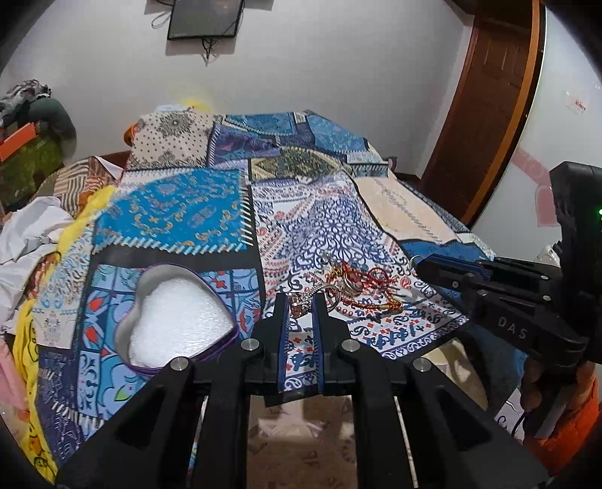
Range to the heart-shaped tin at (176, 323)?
6.1 in

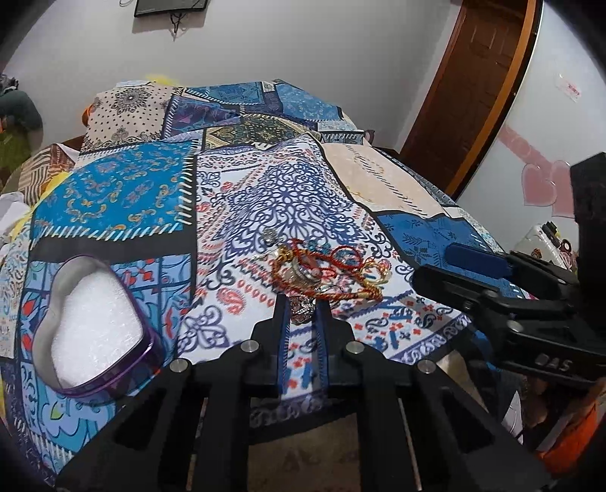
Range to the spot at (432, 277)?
4.4 in

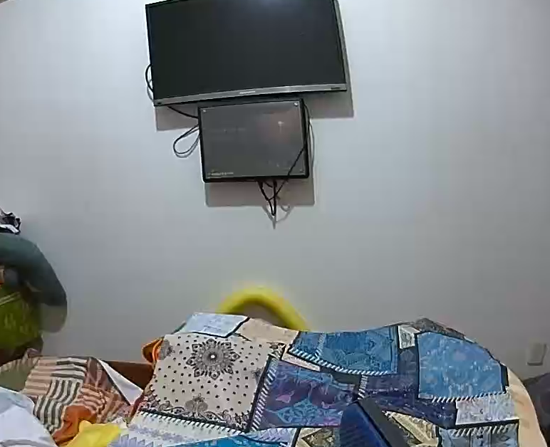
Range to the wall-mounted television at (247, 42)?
61.9 in

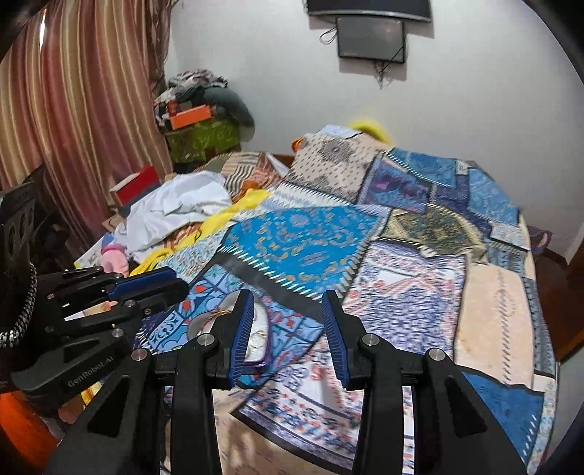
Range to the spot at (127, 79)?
42.2 in

